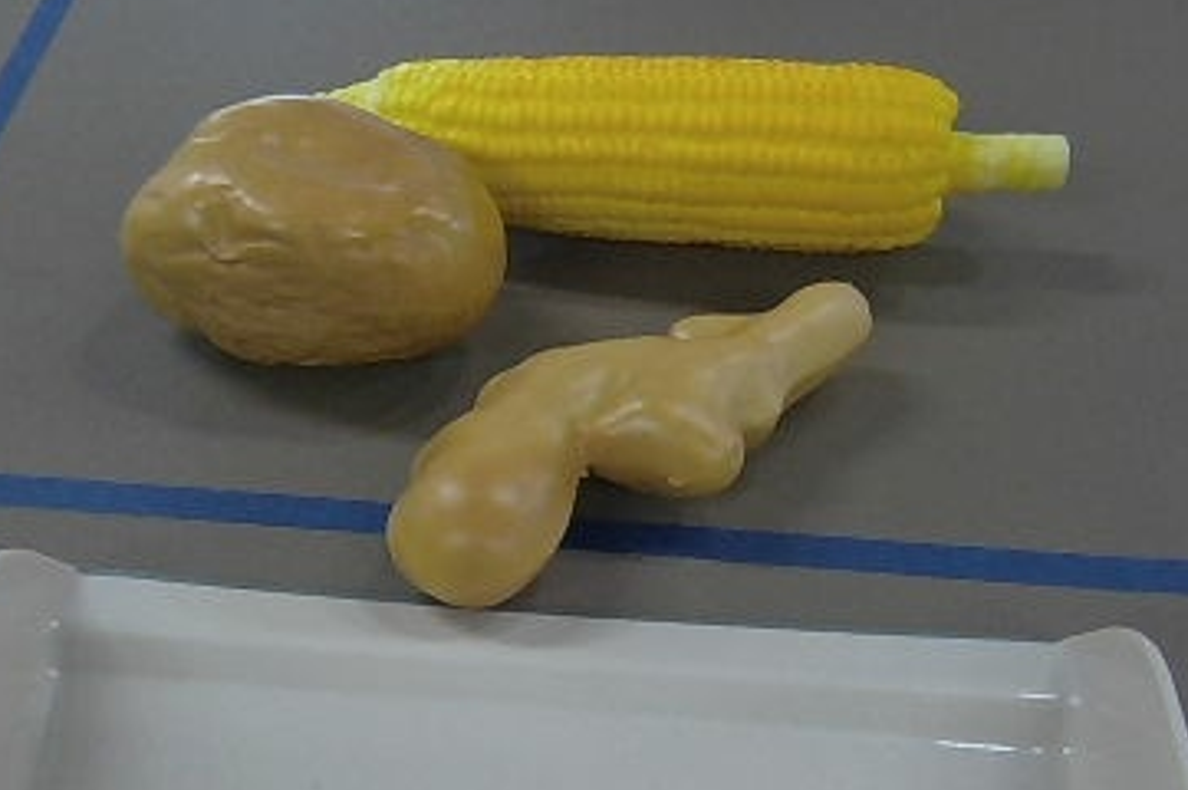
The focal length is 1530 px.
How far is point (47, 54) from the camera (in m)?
0.48
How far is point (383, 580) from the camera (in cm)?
34.5
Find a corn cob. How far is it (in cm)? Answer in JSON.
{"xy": [788, 156], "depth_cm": 38.4}
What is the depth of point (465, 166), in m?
0.37
